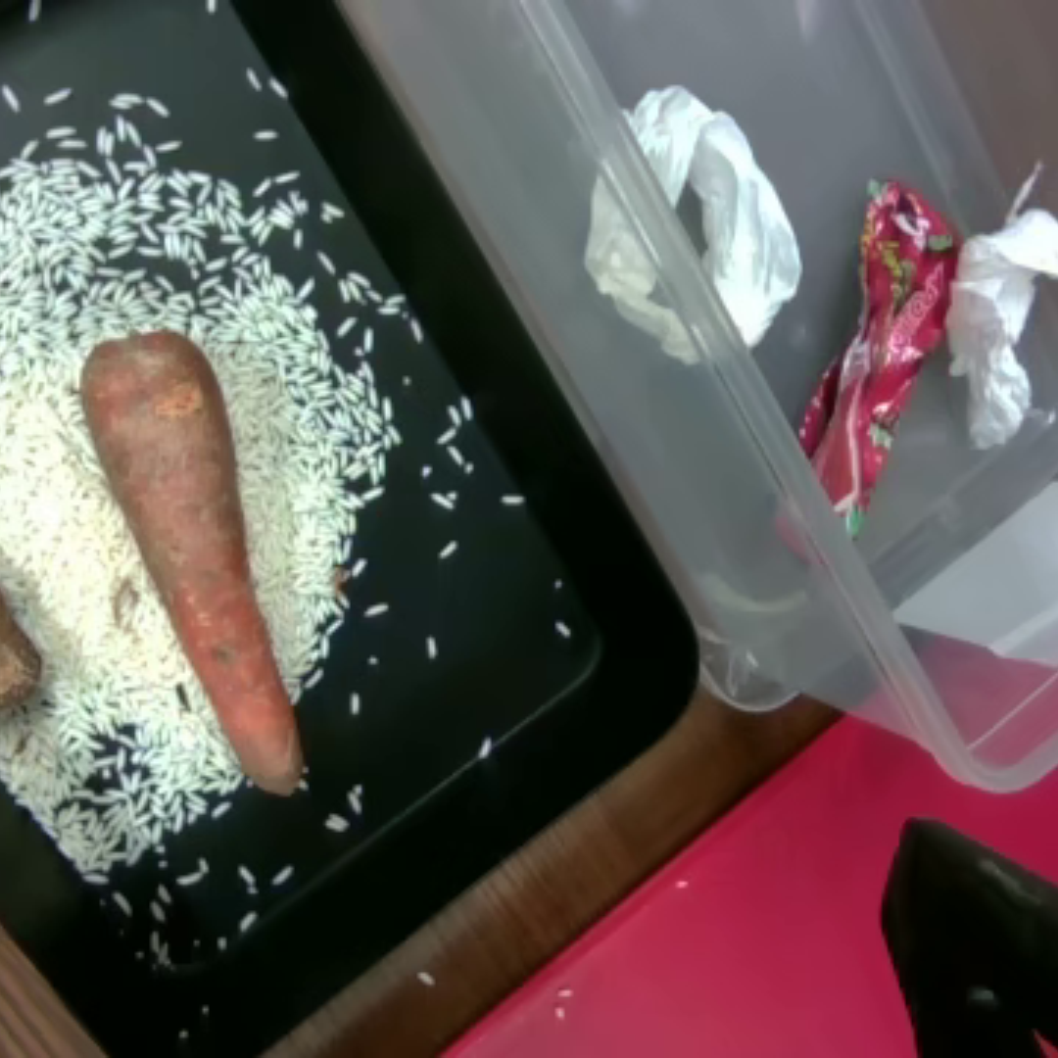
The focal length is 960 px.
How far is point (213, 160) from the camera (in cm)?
26.2
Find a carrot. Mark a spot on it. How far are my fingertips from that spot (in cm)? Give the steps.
Where the fingertips would meet: pixel (420, 869), depth ≈ 9.5 cm
Carrot: pixel (151, 386), depth ≈ 22.6 cm
Ahead = object depth − fingertip depth = 22.6 − 9.5 = 13.1 cm
Right of the fingertips ≈ -6.5 cm
Down from the fingertips ≈ -6.8 cm
Total distance = √(ahead² + right² + down²) = √(13.1² + (-6.5)² + (-6.8)²) = 16.1 cm
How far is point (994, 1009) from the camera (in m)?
0.079
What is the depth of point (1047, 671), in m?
0.242
